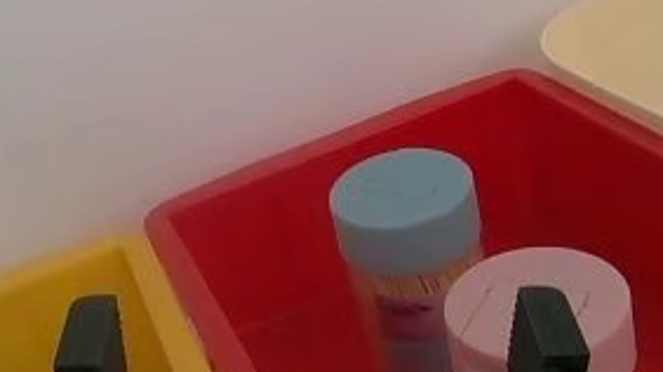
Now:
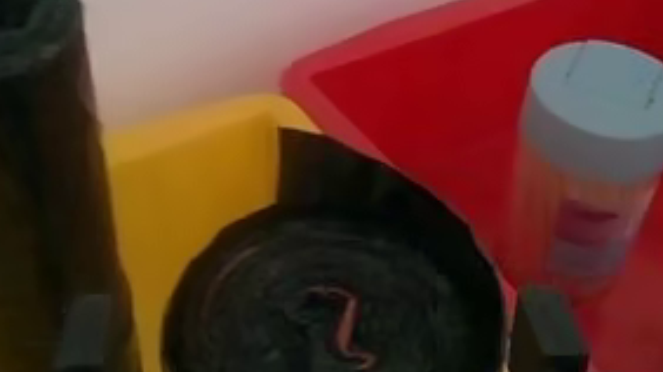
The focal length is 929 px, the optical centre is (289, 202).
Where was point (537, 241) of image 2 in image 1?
[378, 346]
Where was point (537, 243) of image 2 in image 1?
[379, 348]
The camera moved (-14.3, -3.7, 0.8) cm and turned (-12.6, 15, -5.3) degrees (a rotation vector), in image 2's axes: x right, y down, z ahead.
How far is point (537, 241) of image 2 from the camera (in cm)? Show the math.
In image 1: (378, 346)
Lens distortion: small
Corrected for the turn = (378, 346) rotated by (12.6, -15, 5.3) degrees = (129, 136)
Parallax in x = 129 − 537 = -408 px
Pixels from centre = 129 − 289 = -160 px
Depth = (focal length × move right − pixels from centre × move ahead) / parallax = (929 × (-14.3) − (-160) × 0.8) / (-408) = (-13284.7 − (-128)) / (-408) = -13156.7 / (-408) = 32.2 cm
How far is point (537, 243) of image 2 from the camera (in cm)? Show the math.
In image 1: (379, 348)
Lens distortion: small
Corrected for the turn = (379, 348) rotated by (12.6, -15, 5.3) degrees = (129, 138)
Parallax in x = 129 − 537 = -408 px
Pixels from centre = 129 − 289 = -160 px
Depth = (focal length × move right − pixels from centre × move ahead) / parallax = (929 × (-14.3) − (-160) × 0.8) / (-408) = (-13284.7 − (-128)) / (-408) = -13156.7 / (-408) = 32.2 cm
